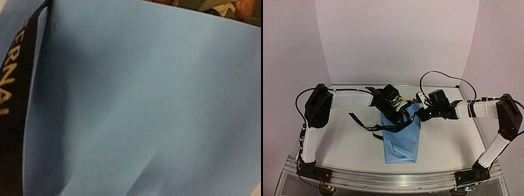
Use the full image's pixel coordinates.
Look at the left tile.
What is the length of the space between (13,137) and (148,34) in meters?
0.07

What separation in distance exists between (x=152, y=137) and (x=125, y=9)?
0.06m

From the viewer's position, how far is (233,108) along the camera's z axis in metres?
0.14

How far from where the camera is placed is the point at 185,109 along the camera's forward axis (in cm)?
14.0

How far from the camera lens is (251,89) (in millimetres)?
138

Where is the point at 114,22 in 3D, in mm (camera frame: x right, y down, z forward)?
(-8, -35, 136)

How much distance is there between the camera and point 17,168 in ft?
0.33

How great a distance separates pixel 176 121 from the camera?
14.1cm

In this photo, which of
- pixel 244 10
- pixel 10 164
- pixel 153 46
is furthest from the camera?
pixel 244 10

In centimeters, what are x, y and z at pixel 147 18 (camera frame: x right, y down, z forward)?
(0.8, -3.7, 13.6)

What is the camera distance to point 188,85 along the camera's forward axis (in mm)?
138

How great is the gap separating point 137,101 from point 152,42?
2.8cm

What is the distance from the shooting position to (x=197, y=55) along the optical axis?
5.33 inches

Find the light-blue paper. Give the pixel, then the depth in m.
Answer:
(167, 106), 0.140 m

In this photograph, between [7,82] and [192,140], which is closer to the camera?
[7,82]

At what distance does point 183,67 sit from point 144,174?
56 mm

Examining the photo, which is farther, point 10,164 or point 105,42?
point 105,42

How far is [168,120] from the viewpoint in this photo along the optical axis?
0.465 ft
